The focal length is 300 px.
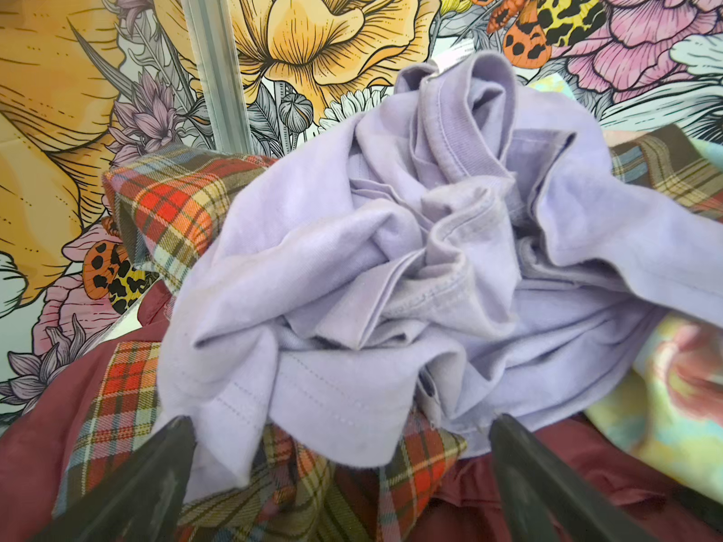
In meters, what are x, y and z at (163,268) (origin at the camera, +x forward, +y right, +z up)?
(0.142, -0.097, 0.002)

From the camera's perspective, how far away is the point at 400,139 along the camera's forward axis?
0.190 metres

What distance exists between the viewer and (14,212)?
8.26 inches

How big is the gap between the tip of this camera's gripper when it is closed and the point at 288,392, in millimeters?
22

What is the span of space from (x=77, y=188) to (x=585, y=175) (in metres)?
0.382

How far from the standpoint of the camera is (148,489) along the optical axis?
71 millimetres

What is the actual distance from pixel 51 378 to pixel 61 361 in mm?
14

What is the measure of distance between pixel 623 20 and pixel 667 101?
100 millimetres

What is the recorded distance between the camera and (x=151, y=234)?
0.462 ft

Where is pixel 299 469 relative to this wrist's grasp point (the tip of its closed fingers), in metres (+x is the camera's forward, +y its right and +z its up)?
(0.020, -0.017, -0.022)

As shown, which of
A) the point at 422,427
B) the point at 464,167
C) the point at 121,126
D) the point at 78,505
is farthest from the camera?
the point at 121,126

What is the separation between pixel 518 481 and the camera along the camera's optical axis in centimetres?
8.9

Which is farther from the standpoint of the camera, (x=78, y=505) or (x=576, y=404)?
(x=576, y=404)

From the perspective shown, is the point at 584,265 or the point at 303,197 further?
the point at 303,197

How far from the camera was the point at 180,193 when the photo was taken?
14.9cm

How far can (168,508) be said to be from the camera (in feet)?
0.261

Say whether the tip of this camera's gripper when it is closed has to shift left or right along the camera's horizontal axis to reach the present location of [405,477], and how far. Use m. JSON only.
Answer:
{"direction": "right", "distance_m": 0.023}

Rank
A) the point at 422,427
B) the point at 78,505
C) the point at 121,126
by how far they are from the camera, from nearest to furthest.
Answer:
the point at 78,505
the point at 422,427
the point at 121,126

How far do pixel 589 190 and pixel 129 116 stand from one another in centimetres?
38.8

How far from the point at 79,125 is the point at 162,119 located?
0.096 meters

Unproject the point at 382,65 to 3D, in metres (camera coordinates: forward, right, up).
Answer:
(0.374, 0.025, 0.240)

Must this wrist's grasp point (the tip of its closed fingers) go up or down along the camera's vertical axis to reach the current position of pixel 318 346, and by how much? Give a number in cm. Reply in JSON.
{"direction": "up", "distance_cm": 2.3}

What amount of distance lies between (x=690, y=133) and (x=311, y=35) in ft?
1.476

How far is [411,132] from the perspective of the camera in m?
0.182

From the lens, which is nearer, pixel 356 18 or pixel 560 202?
pixel 560 202

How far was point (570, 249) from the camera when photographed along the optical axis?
5.68 inches

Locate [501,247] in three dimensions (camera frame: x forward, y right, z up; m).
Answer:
(0.121, 0.054, 0.009)
